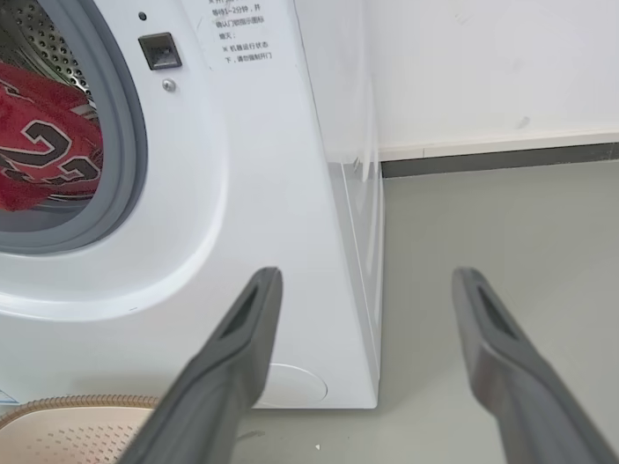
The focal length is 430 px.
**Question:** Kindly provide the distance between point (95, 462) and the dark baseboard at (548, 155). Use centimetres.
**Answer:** Just about 96.5 cm.

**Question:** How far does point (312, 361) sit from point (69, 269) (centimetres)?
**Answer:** That's roughly 27.1 cm.

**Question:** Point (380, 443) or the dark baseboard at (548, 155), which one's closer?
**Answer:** That would be point (380, 443).

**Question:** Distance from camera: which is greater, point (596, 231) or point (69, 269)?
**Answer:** The more distant is point (596, 231).

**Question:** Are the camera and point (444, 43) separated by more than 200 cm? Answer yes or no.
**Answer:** no

